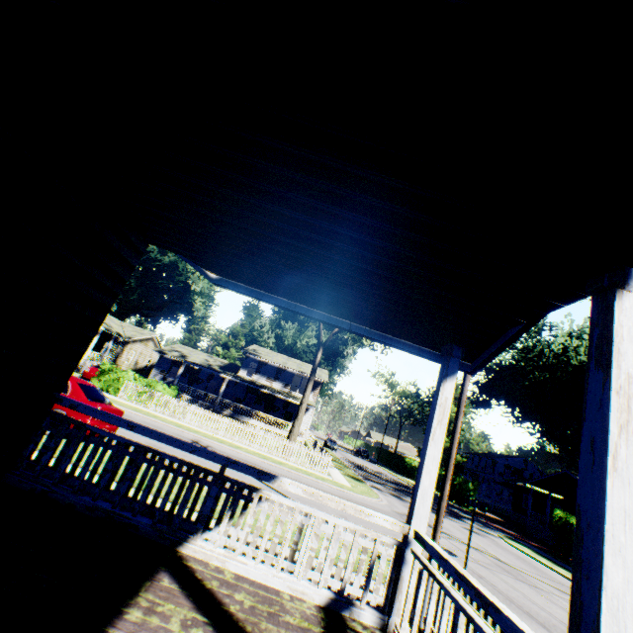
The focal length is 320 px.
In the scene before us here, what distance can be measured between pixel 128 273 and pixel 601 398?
17.9ft

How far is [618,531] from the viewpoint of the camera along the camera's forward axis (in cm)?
170

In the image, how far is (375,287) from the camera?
3.74 meters

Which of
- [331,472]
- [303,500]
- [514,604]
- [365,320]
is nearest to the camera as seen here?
[365,320]

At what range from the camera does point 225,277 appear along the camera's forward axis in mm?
5211

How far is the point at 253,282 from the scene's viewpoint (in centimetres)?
497

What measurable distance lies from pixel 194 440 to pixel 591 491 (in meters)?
17.6

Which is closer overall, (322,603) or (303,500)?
(322,603)

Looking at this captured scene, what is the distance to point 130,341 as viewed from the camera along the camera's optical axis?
38.2m

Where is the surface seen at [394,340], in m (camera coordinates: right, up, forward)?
(1.25, -0.39, 5.11)

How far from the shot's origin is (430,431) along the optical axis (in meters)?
4.21

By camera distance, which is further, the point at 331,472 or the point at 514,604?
the point at 331,472

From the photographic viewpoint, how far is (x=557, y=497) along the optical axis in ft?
119

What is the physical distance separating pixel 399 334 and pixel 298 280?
6.03 feet

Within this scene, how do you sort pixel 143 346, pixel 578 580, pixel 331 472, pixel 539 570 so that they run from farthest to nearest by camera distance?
1. pixel 143 346
2. pixel 331 472
3. pixel 539 570
4. pixel 578 580

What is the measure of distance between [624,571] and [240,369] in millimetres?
40076

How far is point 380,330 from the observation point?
5.07 metres

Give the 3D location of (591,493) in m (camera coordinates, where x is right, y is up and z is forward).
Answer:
(1.60, -1.02, 1.83)

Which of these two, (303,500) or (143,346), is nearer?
(303,500)

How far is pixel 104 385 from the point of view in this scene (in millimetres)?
21500

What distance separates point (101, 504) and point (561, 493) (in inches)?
1561

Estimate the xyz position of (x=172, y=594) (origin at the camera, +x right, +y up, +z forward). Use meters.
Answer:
(-1.31, -2.54, 2.89)

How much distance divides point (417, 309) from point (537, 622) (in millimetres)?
10482
